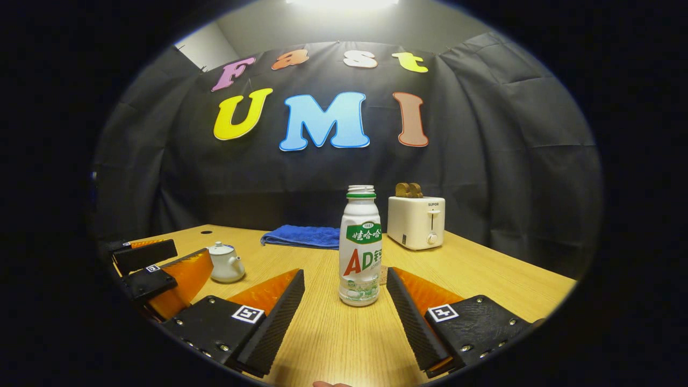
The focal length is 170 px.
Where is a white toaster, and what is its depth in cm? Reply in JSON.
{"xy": [416, 213], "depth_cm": 43.0}
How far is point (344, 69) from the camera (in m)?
0.614
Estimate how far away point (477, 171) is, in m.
0.601
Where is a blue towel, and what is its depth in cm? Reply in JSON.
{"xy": [290, 235], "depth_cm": 52.7}
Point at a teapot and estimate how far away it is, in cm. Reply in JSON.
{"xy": [228, 266], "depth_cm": 24.1}
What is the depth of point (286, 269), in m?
0.338
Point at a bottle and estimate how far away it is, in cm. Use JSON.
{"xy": [362, 229], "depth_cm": 20.5}
